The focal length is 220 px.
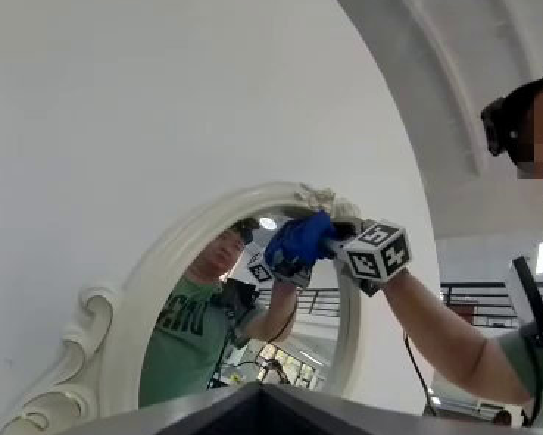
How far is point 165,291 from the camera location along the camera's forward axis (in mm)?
249

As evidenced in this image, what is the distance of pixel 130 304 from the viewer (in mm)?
218

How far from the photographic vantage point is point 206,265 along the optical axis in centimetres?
33.2

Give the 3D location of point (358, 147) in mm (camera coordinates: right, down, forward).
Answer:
(295, -248, 759)

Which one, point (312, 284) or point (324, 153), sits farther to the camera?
point (324, 153)

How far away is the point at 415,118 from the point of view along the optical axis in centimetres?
413.7

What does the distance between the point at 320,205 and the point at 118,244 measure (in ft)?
1.221

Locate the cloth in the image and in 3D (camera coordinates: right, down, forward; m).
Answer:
(299,244), at (0.052, 0.049, 0.410)

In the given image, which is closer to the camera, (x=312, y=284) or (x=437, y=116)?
(x=312, y=284)

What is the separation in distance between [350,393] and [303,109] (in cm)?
73.3

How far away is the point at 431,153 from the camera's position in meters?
4.227

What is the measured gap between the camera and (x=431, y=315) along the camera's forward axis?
308 millimetres

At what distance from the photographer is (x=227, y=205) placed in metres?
0.339

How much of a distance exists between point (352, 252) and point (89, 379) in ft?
1.340

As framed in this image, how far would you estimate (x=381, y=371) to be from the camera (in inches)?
23.12

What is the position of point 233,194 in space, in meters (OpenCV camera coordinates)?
(-0.060, -0.037, 0.359)

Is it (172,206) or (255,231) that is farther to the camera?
(255,231)

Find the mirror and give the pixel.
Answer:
(231, 326)

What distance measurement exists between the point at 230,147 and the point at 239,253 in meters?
0.192
